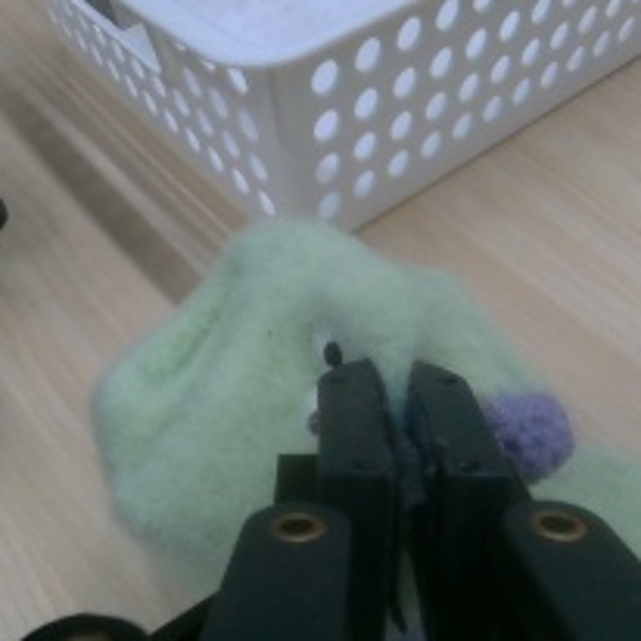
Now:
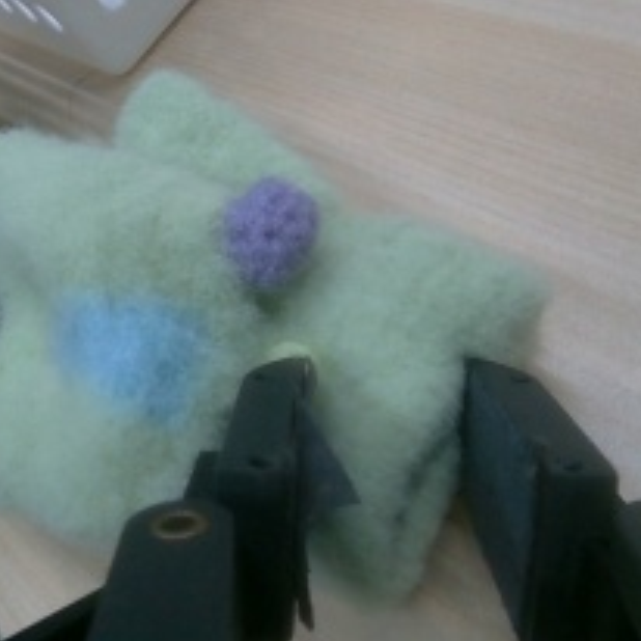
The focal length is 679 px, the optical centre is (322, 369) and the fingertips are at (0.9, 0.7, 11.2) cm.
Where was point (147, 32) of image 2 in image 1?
[347, 220]
